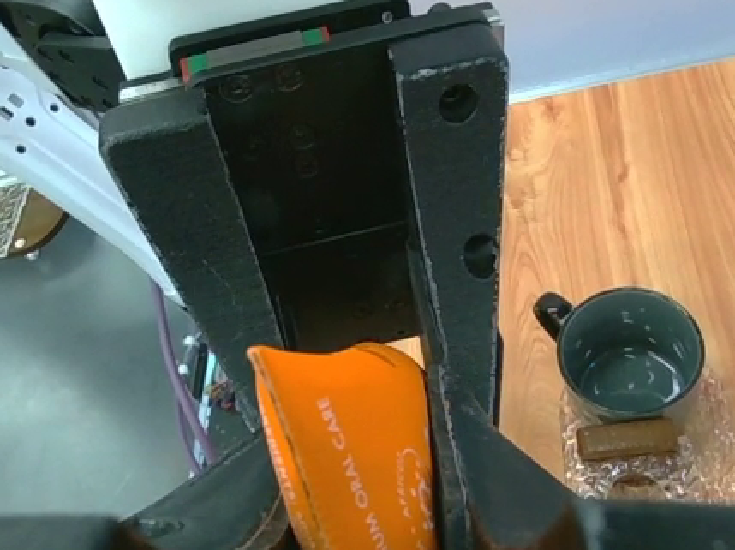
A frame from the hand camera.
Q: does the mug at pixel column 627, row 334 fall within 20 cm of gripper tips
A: No
